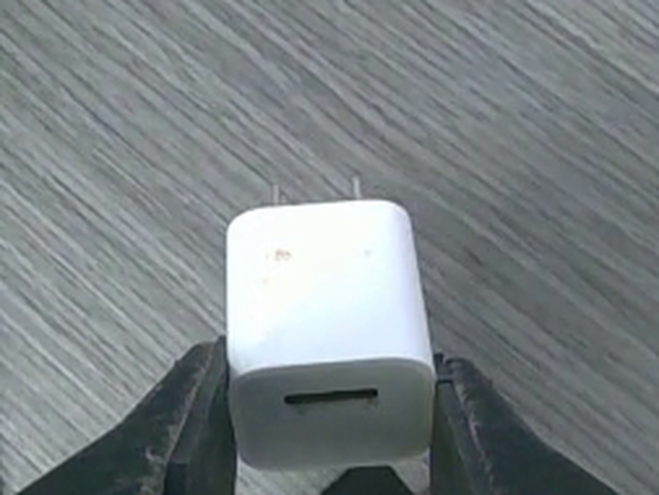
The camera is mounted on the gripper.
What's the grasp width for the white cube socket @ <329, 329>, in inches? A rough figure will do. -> About 1 inch across.
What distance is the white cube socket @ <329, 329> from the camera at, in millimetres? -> It's about 136 millimetres away.
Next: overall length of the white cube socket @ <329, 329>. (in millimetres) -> Estimated 39 millimetres.
